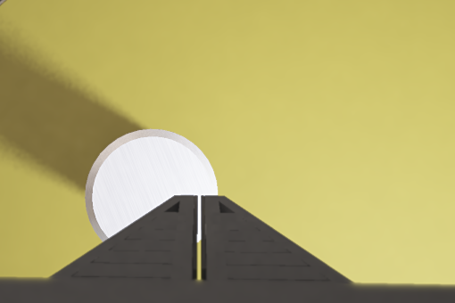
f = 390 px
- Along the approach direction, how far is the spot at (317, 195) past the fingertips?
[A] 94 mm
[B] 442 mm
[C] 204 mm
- C
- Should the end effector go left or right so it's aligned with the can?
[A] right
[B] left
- B
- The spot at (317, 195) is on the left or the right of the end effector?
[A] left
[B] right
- B
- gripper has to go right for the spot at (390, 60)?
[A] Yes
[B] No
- A
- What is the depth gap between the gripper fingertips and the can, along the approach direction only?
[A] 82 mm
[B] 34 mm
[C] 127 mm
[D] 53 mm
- A
